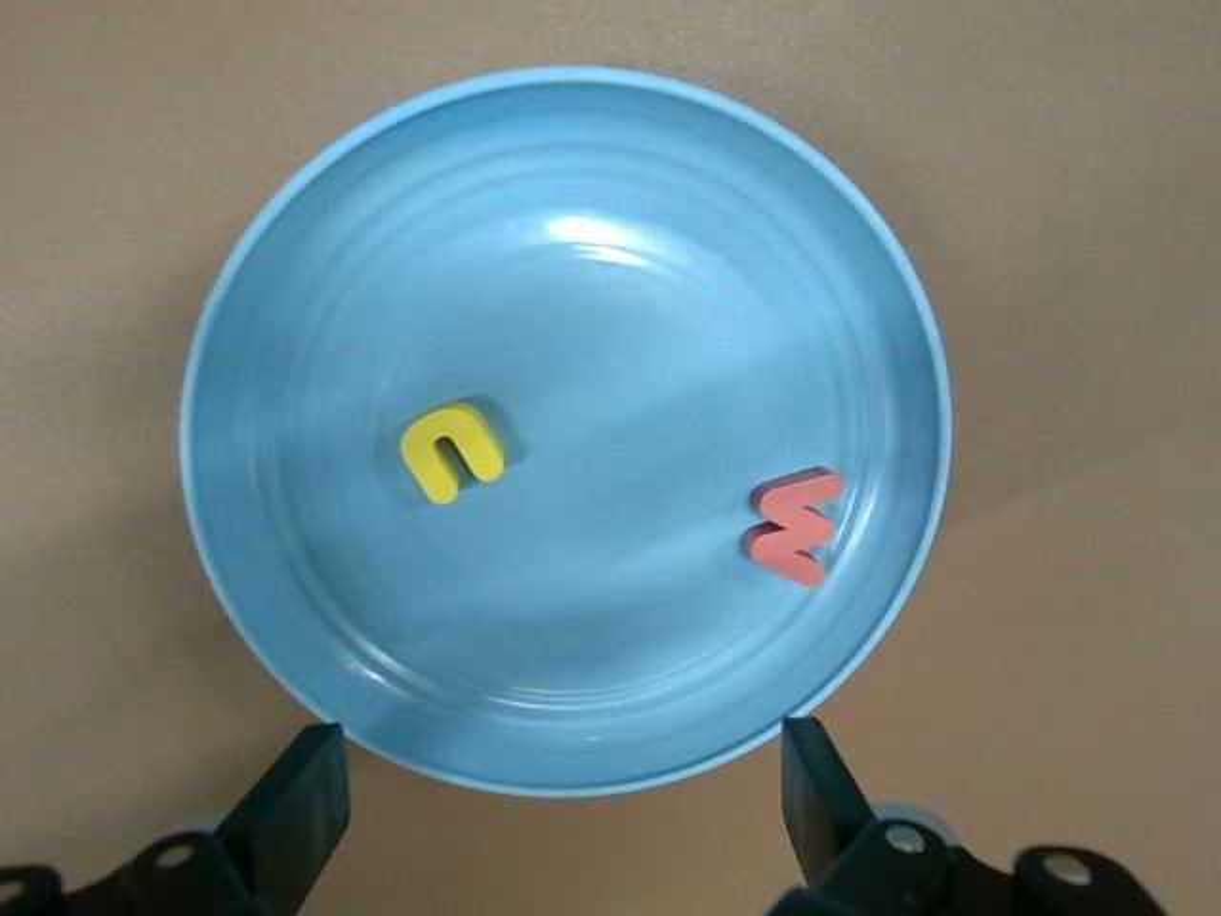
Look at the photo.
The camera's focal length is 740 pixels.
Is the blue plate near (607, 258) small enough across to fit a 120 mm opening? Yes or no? No
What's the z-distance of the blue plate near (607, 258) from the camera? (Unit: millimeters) Maybe 194 mm.
